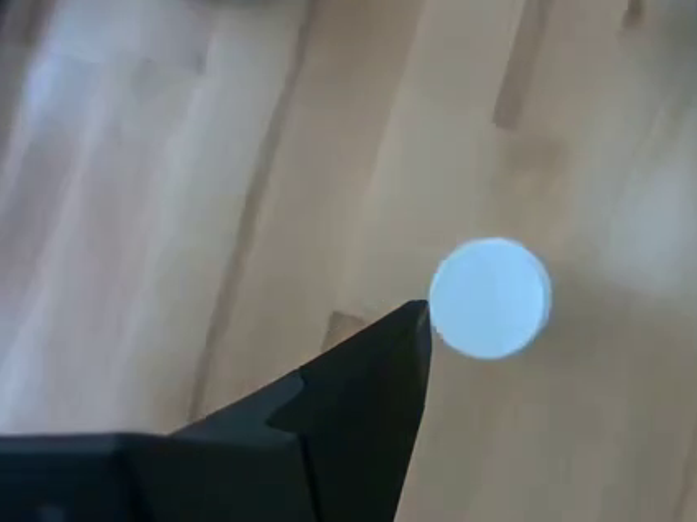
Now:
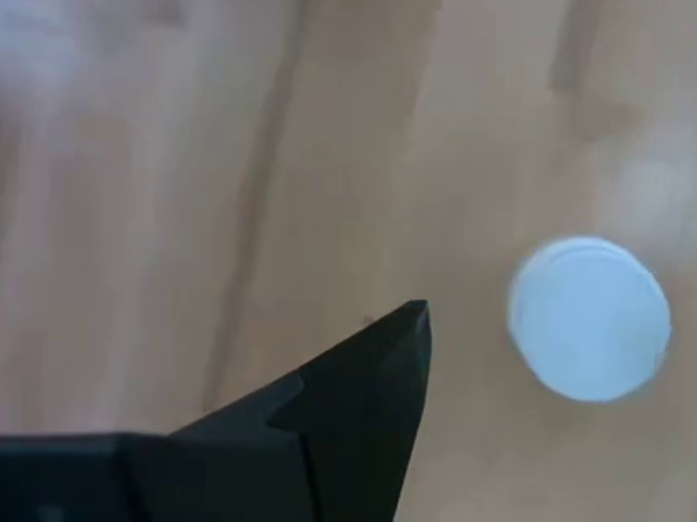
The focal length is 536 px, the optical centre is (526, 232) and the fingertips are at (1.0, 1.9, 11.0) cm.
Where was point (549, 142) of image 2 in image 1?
[490, 169]
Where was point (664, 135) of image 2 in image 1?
[585, 165]
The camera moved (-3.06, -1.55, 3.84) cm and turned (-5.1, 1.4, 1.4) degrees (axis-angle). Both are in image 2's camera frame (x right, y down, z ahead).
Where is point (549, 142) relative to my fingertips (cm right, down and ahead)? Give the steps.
Match in image 1: (490, 169)
Lens distortion: small
With the camera's turn undone = (490, 169) rotated by (5.1, -1.4, -1.4) degrees = (474, 121)
Parallax in x = 474 − 549 = -75 px
Pixels from centre = 474 − 526 = -52 px
Depth = (focal length × move right − pixels from centre × move ahead) / parallax = (536 × (-3.06) − (-52) × 3.84) / (-75) = (-1640.16 − (-199.68)) / (-75) = -1440.48 / (-75) = 19.2 cm
Right of the camera = (x − centre x) × depth / focal length = (549 − 526) × 19.2 / 536 = 0.8 cm
Down from the camera = (y − centre y) × depth / focal length = (142 − 232) × 19.2 / 536 = -3.2 cm
Offset = (right, down, depth) − fingertips = (0.8, -3.2, 19.2) − (1.0, 1.9, 11.0) = (-0.2, -5.1, 8.2) cm
Between the fingers? no
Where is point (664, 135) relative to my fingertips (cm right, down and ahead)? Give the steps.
Match in image 1: (585, 165)
Lens distortion: small
With the camera's turn undone = (585, 165) rotated by (5.1, -1.4, -1.4) degrees = (570, 115)
Parallax in x = 570 − 664 = -94 px
Pixels from centre = 570 − 526 = 44 px
Depth = (focal length × move right − pixels from centre × move ahead) / parallax = (536 × (-3.06) − 44 × 3.84) / (-94) = (-1640.16 − 168.96) / (-94) = -1809.12 / (-94) = 19.2 cm
Right of the camera = (x − centre x) × depth / focal length = (664 − 526) × 19.2 / 536 = 4.9 cm
Down from the camera = (y − centre y) × depth / focal length = (135 − 232) × 19.2 / 536 = -3.5 cm
Offset = (right, down, depth) − fingertips = (4.9, -3.5, 19.2) − (1.0, 1.9, 11.0) = (3.9, -5.4, 8.2) cm
Between the fingers? no
